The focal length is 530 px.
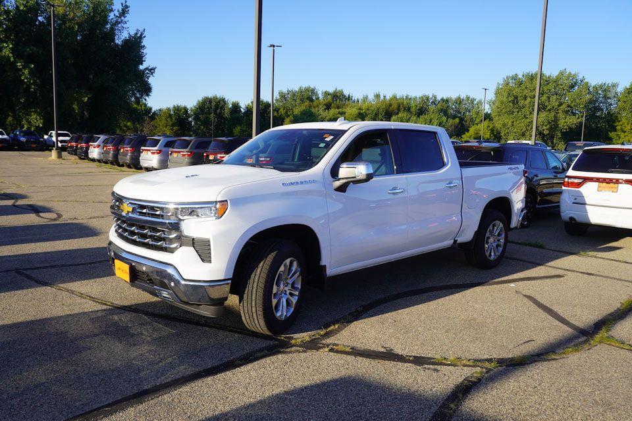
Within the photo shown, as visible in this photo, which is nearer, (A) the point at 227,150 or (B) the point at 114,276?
(B) the point at 114,276

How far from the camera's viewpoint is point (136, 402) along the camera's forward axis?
3.45 metres

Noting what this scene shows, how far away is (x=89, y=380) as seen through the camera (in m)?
3.73

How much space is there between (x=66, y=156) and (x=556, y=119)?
195 feet

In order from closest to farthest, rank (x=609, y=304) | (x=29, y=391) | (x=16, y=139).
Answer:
1. (x=29, y=391)
2. (x=609, y=304)
3. (x=16, y=139)

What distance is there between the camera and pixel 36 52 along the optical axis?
131 feet

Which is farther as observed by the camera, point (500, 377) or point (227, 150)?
point (227, 150)

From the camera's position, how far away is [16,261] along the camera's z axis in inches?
276

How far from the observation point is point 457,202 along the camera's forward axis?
659 centimetres

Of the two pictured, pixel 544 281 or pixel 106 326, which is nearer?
pixel 106 326

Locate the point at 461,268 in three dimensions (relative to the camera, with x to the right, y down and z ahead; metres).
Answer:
(2.04, 0.81, 7.38)

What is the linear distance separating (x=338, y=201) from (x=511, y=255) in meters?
4.45

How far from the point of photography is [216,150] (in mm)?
19172

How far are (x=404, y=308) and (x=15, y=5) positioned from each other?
149ft

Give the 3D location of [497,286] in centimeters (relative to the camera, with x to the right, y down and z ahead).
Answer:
(225, 94, 651)

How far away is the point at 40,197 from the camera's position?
13883 millimetres

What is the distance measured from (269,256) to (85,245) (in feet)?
15.6

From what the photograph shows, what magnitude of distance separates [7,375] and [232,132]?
6871 centimetres

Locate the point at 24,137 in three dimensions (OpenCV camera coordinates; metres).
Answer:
(-24.89, -6.27, 44.94)

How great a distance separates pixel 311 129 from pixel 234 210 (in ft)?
6.17

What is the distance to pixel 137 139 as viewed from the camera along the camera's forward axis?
1012 inches

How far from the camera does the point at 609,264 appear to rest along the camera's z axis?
799cm

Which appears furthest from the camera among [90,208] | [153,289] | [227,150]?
[227,150]
